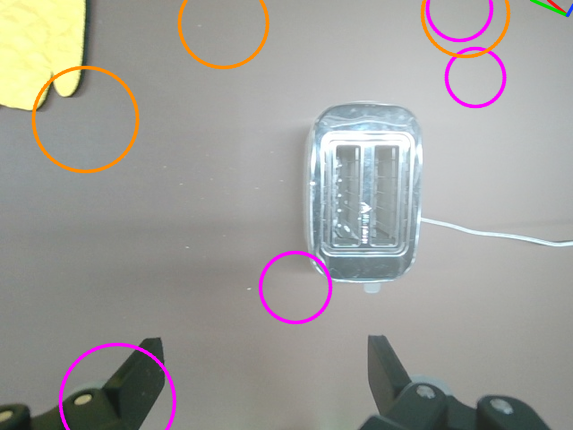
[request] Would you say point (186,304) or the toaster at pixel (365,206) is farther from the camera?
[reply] point (186,304)
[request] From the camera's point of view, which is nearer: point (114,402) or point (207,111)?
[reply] point (114,402)
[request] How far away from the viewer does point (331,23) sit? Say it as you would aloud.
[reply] sixty-two centimetres
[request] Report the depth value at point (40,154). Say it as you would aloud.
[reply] sixty-four centimetres
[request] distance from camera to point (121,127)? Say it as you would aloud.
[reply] sixty-four centimetres
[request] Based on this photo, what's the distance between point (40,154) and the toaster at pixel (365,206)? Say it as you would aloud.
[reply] sixty centimetres
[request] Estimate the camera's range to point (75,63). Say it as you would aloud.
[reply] sixty-one centimetres
